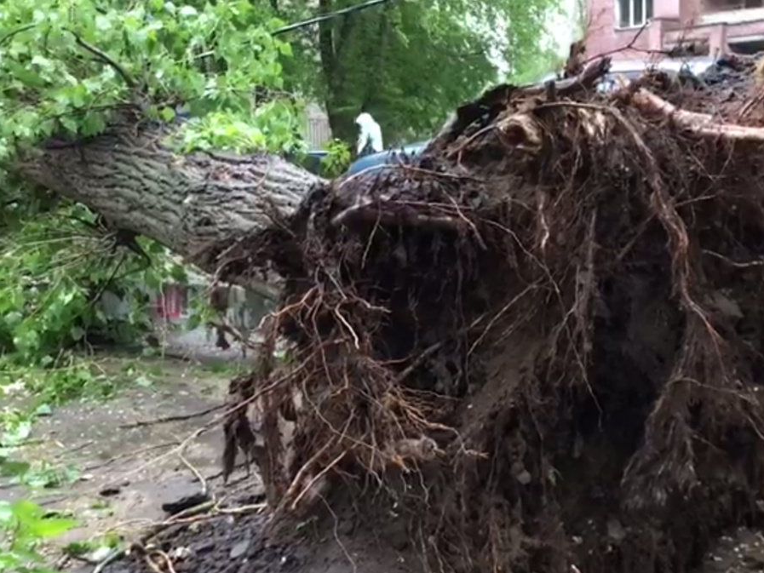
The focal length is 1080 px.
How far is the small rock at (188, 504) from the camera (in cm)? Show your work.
Edges: (163, 511), (208, 494)
True size ≈ 18.1 cm
Size in the image = √((208 - 163)² + (511 - 494)²) = 48 px
Depth = focal length × true size / size in the image = 1080 × 18.1 / 48 = 407.2 cm
